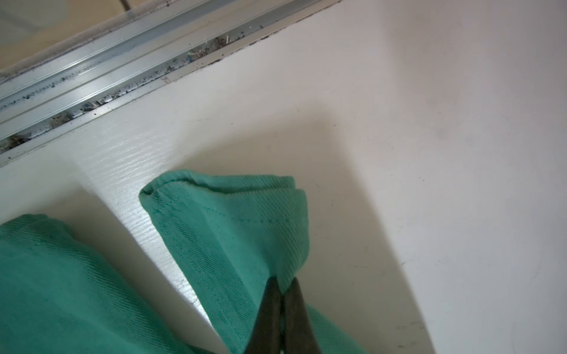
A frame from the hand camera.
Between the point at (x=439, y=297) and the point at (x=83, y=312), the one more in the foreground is the point at (x=83, y=312).
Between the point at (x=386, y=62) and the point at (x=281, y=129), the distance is 10.0 centimeters.
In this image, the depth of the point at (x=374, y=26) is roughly 15.6 centimeters.
